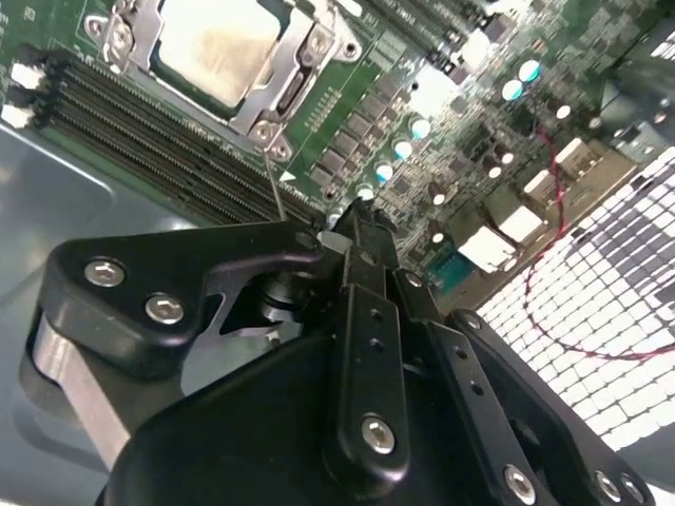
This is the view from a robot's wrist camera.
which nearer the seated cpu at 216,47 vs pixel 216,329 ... Pixel 216,329.
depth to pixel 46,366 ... 0.072 meters.
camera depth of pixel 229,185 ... 0.213 meters.
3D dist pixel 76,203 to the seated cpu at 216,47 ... 0.109 meters.
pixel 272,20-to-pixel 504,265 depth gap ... 0.031 meters.
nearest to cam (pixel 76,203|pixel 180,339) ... Pixel 180,339.
